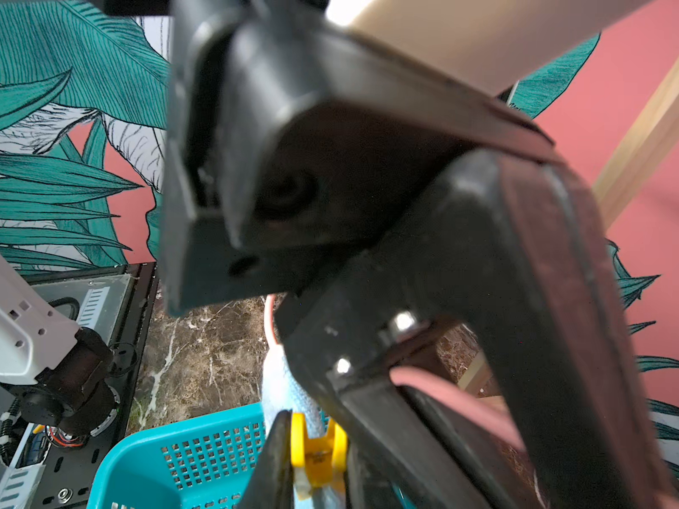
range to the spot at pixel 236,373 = 0.439 m.
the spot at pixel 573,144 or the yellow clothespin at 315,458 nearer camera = The yellow clothespin at 315,458.
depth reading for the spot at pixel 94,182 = 0.479 m.
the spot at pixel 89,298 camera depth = 0.511 m.
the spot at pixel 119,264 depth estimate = 0.584 m.
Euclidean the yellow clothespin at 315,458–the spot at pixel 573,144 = 0.628 m.
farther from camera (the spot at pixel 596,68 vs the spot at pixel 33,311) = The spot at pixel 596,68.
